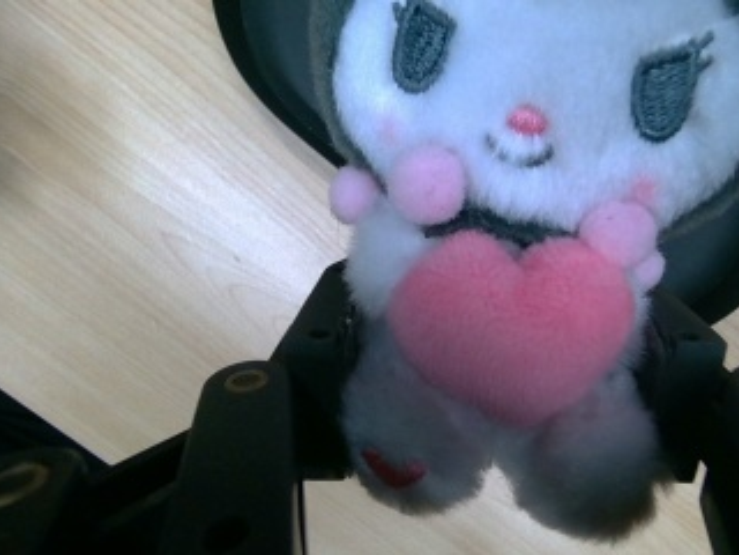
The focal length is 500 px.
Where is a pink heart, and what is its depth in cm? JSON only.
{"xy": [511, 327], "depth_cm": 6.8}
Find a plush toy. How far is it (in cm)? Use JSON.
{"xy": [555, 128], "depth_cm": 6.7}
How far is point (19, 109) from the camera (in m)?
0.27
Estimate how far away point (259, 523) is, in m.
0.05
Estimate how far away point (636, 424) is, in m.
0.08
